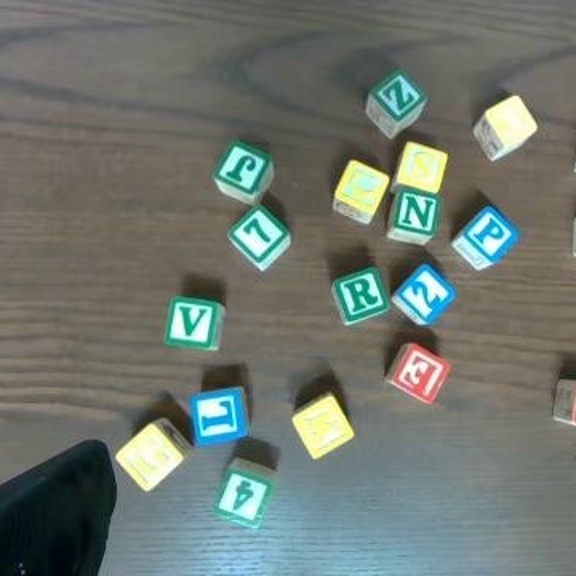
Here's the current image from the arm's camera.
> Suppose the gripper grabbed at its current spot and missed the yellow-faced cube near <424, 160>; from the camera's view, was the yellow-faced cube near <424, 160> to the left or right of the miss?
Options: left | right
right
> Suppose the robot wants the yellow-faced cube near <424, 160> dead centre in its view. Should it rotate the camera right or left?
Options: left | right
right
> Turn the image upside down: which of the green cube near <244, 175> or the yellow cube near <320, 423> would now appear lower?
Options: the yellow cube | the green cube
the green cube
